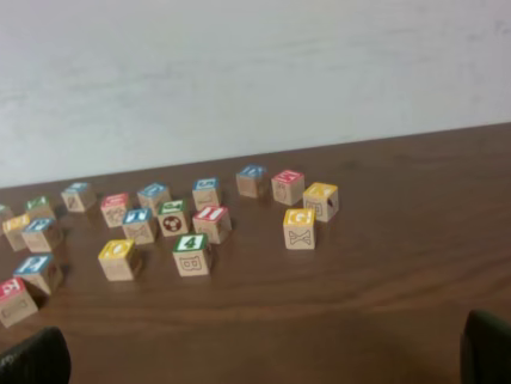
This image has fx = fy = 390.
Q: What's the approach-axis offset to the yellow block at x=300, y=217 from the fingertips in cm? No need to be exact.
A: Roughly 29 cm.
Q: sideways offset the yellow block at x=300, y=217 vs gripper
Report lengths in cm. No need to be exact.
A: 4 cm right.
